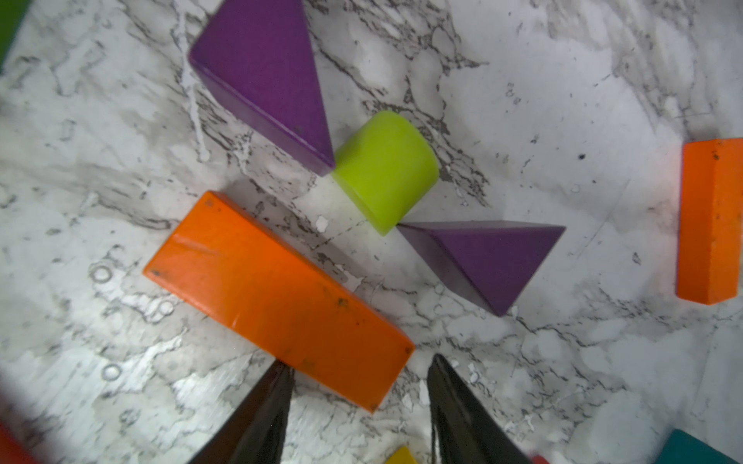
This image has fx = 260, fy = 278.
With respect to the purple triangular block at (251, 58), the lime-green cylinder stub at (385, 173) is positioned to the right in the frame.
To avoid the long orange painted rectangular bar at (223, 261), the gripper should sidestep right.
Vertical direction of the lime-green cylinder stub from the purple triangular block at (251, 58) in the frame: down
